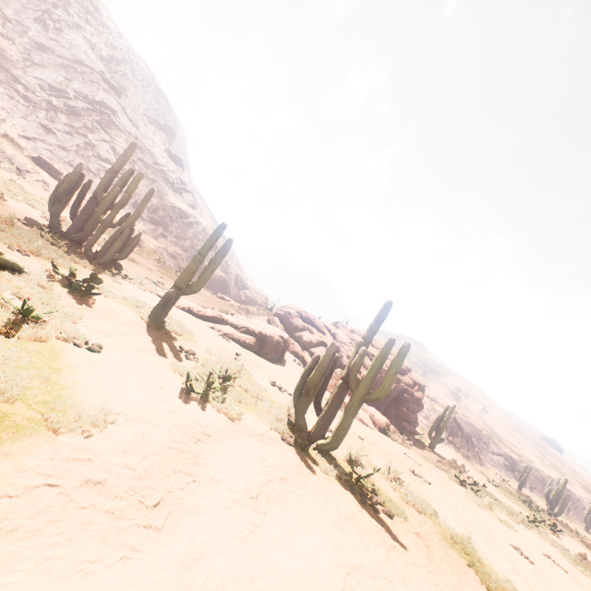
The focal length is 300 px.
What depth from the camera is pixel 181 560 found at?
7.61ft

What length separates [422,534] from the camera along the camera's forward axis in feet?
18.5

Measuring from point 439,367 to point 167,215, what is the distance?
228 feet

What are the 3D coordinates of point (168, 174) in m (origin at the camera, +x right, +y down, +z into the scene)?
(-22.37, -21.39, 52.06)

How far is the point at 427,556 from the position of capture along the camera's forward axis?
16.1ft

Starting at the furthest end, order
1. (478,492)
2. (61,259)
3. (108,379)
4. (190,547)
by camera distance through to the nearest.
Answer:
(478,492), (61,259), (108,379), (190,547)

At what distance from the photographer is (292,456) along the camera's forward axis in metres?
5.48

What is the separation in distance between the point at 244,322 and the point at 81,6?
8532 centimetres

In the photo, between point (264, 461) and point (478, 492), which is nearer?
point (264, 461)

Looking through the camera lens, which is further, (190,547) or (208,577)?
(190,547)

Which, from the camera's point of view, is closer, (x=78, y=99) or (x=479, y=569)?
(x=479, y=569)

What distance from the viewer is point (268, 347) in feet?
47.5

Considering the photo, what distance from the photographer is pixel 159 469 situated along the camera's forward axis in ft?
10.3

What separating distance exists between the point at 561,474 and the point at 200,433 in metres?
79.2

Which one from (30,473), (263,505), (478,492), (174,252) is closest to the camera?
(30,473)

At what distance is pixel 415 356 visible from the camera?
7369 cm

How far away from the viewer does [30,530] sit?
192 cm

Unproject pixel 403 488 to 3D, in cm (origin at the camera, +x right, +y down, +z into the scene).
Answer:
(263, 470, 721)

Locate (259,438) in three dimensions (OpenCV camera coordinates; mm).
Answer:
(-651, 2612, 5410)

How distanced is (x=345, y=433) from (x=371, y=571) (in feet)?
9.02

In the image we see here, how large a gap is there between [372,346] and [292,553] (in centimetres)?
1992

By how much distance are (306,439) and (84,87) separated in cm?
6136

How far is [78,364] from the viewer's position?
416cm
